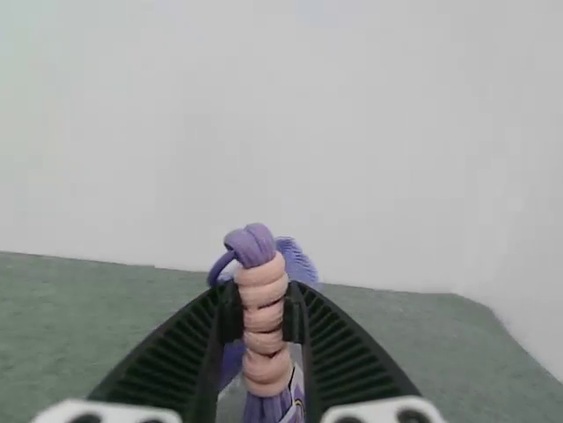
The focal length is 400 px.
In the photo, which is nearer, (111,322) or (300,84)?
(111,322)

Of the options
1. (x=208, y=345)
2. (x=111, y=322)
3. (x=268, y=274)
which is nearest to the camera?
(x=208, y=345)

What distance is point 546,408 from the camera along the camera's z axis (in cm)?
43.3

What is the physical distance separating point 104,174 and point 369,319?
36.9 cm

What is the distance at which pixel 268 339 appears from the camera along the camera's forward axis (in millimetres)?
122

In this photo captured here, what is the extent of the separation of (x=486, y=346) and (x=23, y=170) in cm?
59.8

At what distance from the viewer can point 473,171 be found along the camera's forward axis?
1.869ft

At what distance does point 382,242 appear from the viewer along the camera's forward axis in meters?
0.584

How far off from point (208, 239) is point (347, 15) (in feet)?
1.043

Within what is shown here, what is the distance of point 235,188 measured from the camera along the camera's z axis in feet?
1.651

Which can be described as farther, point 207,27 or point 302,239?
point 302,239

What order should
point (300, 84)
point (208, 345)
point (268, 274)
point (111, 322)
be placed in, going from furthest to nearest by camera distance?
point (300, 84), point (111, 322), point (268, 274), point (208, 345)

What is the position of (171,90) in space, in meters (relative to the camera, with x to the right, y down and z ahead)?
(-0.132, -0.134, 0.439)

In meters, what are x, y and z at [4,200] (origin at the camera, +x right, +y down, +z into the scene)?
(-0.319, -0.013, 0.443)

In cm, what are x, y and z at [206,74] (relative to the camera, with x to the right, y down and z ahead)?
(-9.4, -15.2, 44.1)

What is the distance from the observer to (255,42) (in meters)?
0.439

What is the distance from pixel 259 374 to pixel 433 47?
0.473 metres

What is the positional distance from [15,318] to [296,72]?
1.257ft

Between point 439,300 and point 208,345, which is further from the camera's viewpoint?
point 439,300

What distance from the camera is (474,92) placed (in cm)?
51.8

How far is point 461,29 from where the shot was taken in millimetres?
479

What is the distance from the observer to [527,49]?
1.669 ft
